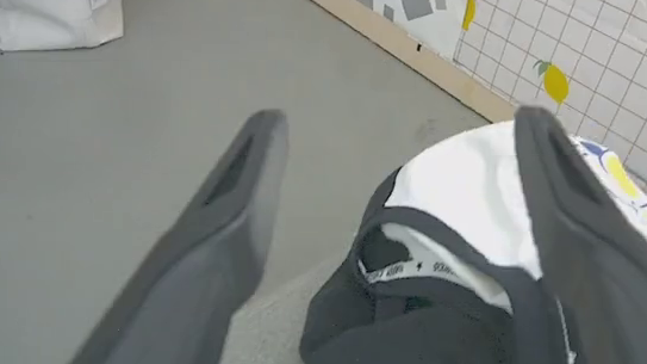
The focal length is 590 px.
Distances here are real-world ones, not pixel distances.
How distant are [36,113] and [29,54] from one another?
0.220m

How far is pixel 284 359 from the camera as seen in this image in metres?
0.330

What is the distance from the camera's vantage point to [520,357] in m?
0.255

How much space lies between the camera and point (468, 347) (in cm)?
28.0

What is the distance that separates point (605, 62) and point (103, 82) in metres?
0.963

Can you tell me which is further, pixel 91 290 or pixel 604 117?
pixel 604 117

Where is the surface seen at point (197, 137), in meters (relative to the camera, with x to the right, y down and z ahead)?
(-0.231, -0.084, 1.099)

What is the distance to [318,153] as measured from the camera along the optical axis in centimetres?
111.1

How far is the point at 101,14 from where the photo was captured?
1257 mm

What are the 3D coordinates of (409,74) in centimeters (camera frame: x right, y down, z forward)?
(20.1, -25.5, 136.1)

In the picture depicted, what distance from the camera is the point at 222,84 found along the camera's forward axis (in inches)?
48.78

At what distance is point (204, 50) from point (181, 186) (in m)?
0.461

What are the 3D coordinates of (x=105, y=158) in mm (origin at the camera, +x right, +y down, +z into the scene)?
(-368, -45, 1032)

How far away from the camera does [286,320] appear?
349 millimetres

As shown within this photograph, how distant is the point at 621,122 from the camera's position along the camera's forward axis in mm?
1006

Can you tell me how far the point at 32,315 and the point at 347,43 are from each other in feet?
3.047

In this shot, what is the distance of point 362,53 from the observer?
141.7 centimetres

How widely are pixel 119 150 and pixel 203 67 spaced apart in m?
0.316

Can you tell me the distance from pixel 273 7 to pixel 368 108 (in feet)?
1.647
